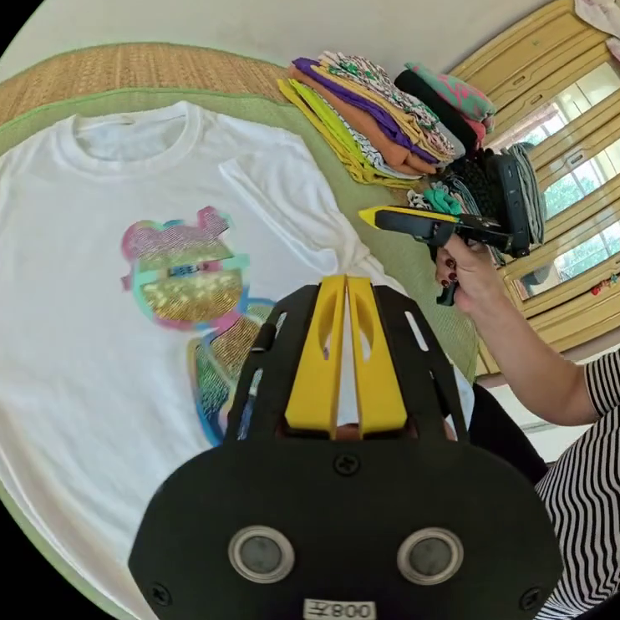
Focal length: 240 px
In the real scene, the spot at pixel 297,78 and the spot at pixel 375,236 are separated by 48.7 cm, point to point.
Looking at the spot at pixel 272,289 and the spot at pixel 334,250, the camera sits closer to the spot at pixel 272,289.
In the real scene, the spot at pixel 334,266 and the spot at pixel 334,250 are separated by 2.7 cm, point to point.
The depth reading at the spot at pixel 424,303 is 41.7 cm.
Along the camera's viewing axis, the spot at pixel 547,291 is 90.9 cm out.
